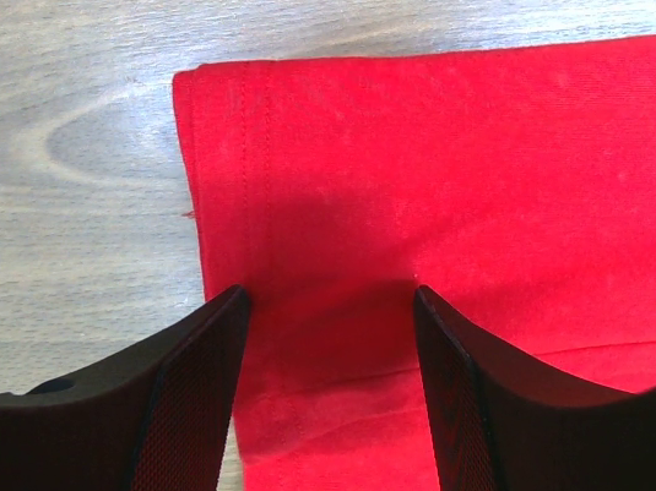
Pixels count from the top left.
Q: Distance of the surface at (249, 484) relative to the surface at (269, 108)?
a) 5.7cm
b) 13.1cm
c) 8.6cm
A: b
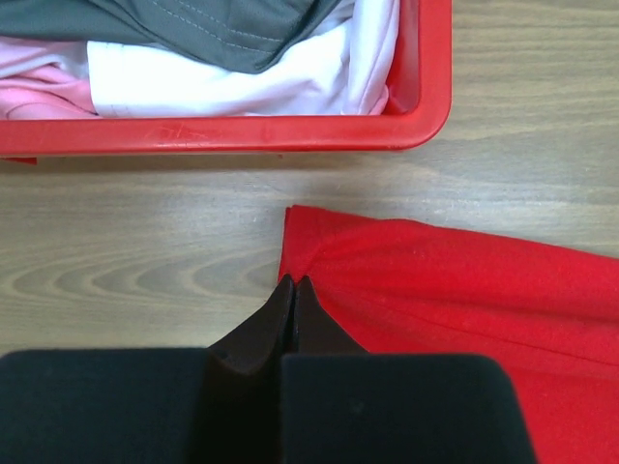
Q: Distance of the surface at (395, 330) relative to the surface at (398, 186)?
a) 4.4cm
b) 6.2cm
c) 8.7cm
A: c
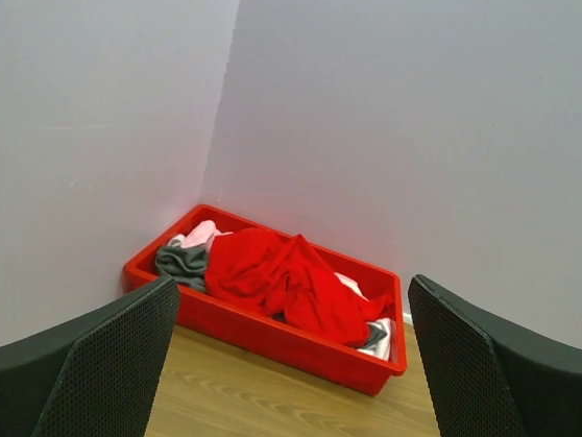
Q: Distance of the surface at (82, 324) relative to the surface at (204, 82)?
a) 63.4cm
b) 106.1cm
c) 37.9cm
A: a
